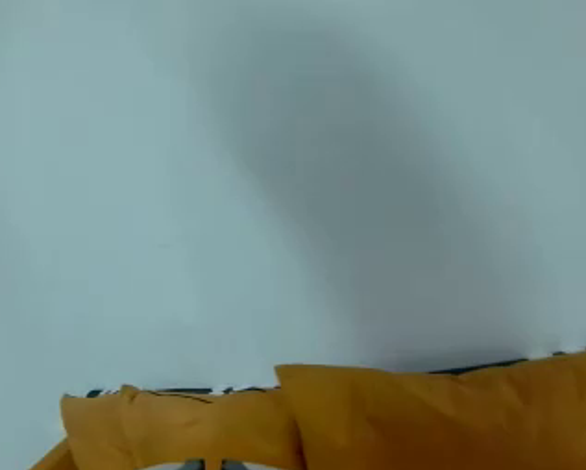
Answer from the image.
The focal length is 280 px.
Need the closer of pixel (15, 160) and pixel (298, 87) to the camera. Pixel (298, 87).
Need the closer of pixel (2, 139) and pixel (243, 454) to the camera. Pixel (243, 454).
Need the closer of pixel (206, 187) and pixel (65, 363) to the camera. Pixel (206, 187).
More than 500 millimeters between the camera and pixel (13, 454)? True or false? True.
